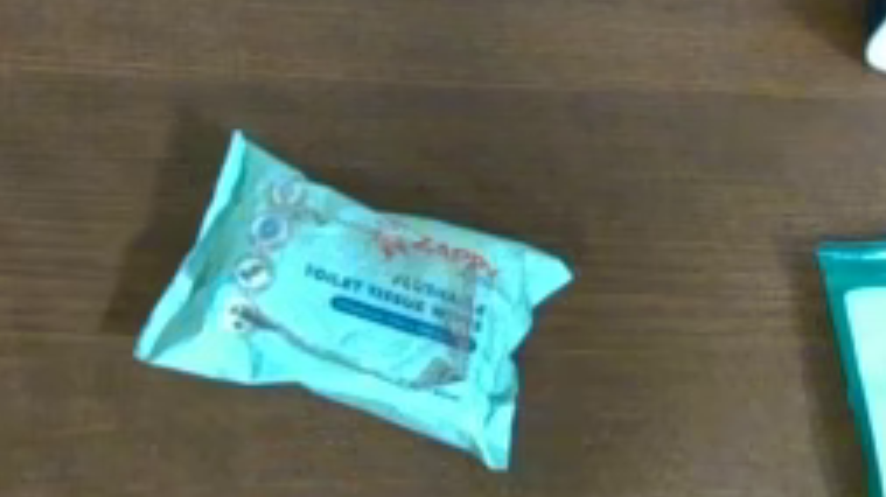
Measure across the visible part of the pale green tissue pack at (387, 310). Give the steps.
Real span ≈ 11.2 cm
Edges: (194, 248), (514, 352)
Span in pixels = √((514 - 194)² + (352 - 248)²) = 336 px
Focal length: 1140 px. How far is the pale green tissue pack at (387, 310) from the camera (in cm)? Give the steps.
Distance from the camera = focal length × real span / span in pixels = 1140 × 11.2 / 336 = 38.0 cm
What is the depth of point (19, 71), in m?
0.403
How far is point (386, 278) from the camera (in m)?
0.371
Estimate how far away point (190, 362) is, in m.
0.374
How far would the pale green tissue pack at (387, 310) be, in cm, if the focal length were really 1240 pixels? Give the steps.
Distance from the camera = focal length × real span / span in pixels = 1240 × 11.2 / 336 = 41.3 cm
